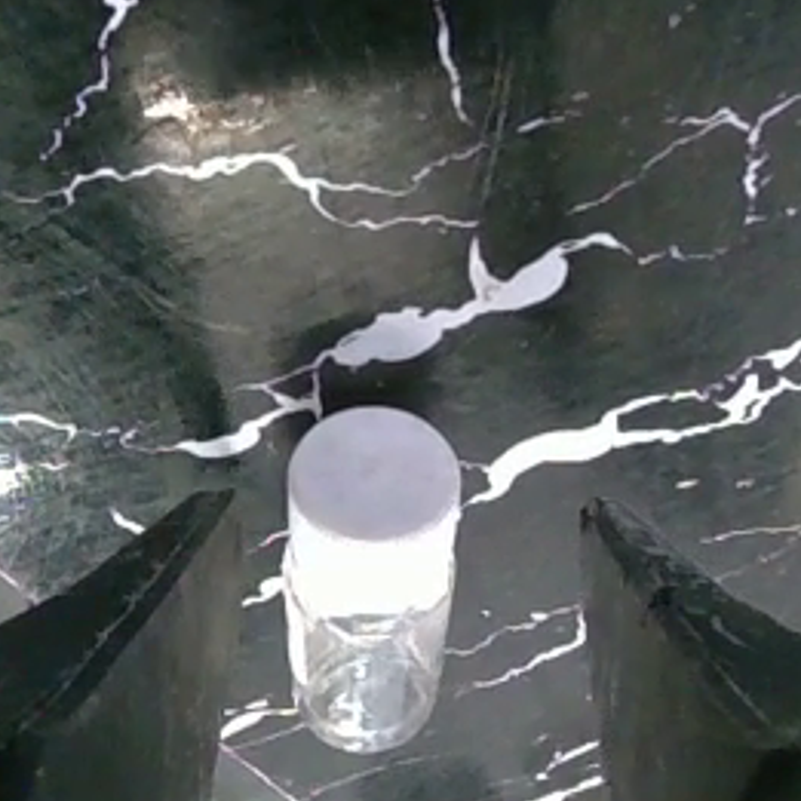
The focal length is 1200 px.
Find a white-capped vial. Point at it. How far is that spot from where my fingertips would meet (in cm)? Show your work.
Where the fingertips would meet: at (403, 517), depth: about 14.9 cm
White-capped vial: at (375, 480), depth: about 13.8 cm
Ahead = object depth - fingertip depth = 13.8 - 14.9 = -1.1 cm
Right of the fingertips: about -0.3 cm
Down from the fingertips: about -0.6 cm
Total distance = sqrt(ahead^2 + right^2 + down^2) = sqrt((-1.1)^2 + (-0.3)^2 + (-0.6)^2) = 1.3 cm
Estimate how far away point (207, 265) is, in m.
0.12
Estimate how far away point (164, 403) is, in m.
0.14
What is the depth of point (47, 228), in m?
0.12
